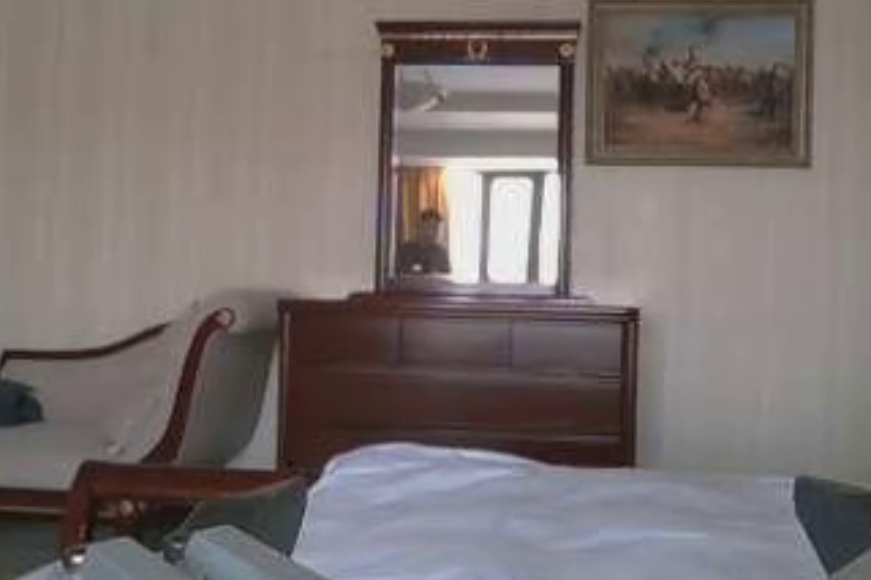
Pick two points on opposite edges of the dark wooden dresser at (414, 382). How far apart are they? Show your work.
Physical span: about 108.8 cm
Opposite edges: (281, 382), (635, 382)
Span in pixels = 635 - 281 = 354 px
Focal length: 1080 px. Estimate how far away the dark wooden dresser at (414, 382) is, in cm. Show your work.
Depth = focal length * physical span / span in pixels = 1080 * 108.8 / 354 = 331.9 cm
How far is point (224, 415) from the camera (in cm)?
336.3
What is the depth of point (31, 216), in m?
3.860
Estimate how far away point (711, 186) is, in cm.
365.6
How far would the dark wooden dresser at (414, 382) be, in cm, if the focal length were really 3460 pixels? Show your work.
Depth = focal length * physical span / span in pixels = 3460 * 108.8 / 354 = 1063.4 cm
